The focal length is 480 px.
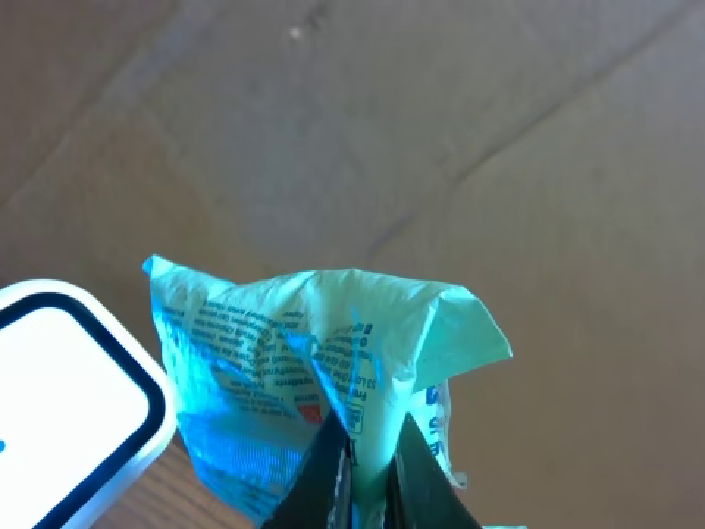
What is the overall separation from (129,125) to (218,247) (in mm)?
73

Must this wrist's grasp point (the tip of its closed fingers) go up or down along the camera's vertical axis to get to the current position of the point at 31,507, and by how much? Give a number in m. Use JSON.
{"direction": "down", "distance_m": 0.046}

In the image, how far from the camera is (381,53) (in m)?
0.210

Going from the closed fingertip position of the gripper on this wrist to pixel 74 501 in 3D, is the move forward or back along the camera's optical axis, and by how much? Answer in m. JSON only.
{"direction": "forward", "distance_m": 0.070}

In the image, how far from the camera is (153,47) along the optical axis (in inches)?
8.68

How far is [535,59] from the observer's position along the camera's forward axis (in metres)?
0.203

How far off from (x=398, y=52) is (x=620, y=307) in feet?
0.548

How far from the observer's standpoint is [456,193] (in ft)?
0.747

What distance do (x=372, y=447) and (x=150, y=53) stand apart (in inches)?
8.50

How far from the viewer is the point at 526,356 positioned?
0.254m

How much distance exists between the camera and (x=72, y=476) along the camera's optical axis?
170 millimetres

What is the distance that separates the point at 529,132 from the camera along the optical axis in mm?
214

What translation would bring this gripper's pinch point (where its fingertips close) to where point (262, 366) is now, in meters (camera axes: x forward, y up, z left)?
(0.007, 0.013, 0.022)

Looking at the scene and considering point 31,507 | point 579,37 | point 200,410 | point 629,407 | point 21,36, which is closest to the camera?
point 200,410

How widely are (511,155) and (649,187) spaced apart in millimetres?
66

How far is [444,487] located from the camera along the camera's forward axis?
6.3 centimetres

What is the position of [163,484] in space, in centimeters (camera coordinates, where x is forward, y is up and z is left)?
(27.5, -12.6, 10.8)

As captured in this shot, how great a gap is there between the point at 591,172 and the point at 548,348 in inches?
3.72

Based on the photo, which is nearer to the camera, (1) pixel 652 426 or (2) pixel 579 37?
(2) pixel 579 37

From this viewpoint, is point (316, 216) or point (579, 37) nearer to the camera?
point (579, 37)

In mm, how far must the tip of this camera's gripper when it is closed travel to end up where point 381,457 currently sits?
20

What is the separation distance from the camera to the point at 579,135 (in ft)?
0.694

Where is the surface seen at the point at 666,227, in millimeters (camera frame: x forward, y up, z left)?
(221, 18, -150)

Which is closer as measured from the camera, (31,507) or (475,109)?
(31,507)

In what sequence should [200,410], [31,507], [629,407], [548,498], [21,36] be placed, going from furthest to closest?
[548,498]
[629,407]
[21,36]
[31,507]
[200,410]

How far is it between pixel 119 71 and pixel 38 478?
0.175 meters

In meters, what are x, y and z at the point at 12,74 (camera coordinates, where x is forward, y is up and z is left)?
(0.233, 0.092, 0.164)
